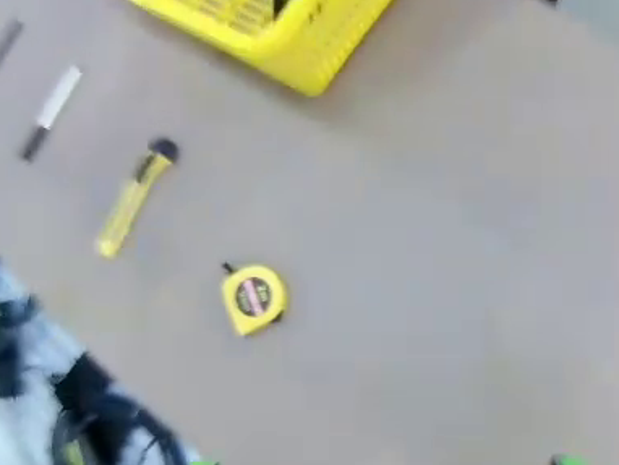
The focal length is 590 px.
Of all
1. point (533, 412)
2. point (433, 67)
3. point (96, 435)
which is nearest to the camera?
point (533, 412)

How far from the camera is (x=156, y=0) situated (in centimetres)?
46.3

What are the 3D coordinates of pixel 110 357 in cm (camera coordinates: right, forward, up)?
(-22.5, 62.9, -13.5)

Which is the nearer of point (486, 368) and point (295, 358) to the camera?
point (486, 368)

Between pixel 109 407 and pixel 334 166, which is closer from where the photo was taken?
pixel 334 166

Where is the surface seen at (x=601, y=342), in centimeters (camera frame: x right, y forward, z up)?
(26.9, 49.0, -9.9)

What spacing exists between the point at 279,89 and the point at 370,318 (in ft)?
0.864

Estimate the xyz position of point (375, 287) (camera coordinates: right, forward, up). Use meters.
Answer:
(0.062, 0.560, -0.052)

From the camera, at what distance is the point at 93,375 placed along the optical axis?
0.783 meters

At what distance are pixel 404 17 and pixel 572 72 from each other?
0.187 meters

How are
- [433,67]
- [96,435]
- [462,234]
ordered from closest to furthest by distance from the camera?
1. [462,234]
2. [433,67]
3. [96,435]

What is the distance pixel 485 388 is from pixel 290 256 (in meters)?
0.229

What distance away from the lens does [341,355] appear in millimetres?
557

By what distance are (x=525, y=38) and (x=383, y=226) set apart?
0.817 feet

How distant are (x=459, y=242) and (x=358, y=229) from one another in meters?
0.098

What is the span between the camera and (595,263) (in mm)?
506

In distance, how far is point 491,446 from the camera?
0.501 meters

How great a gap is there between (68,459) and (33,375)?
145 mm

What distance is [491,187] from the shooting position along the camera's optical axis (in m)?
0.546

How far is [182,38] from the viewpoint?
0.680 metres

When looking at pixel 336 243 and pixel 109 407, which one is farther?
pixel 109 407

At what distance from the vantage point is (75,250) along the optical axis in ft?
2.192

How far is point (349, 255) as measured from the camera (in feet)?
1.879
